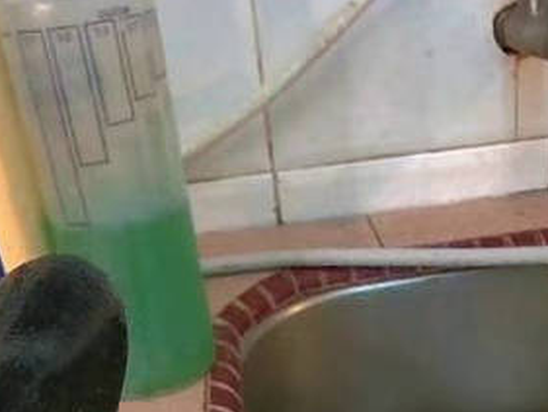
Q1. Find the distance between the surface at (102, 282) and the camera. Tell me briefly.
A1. About 9.8 cm from the camera.

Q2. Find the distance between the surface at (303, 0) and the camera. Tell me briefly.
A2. About 48.0 cm from the camera.

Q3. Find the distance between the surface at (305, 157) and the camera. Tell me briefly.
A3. About 51.0 cm from the camera.

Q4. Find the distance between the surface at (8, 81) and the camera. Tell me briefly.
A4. About 31.2 cm from the camera.

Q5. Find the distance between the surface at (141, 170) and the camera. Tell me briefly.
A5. About 31.6 cm from the camera.

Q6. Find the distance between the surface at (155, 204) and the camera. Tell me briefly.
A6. About 32.3 cm from the camera.

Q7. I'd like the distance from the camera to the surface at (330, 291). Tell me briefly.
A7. I'd estimate 43.8 cm.

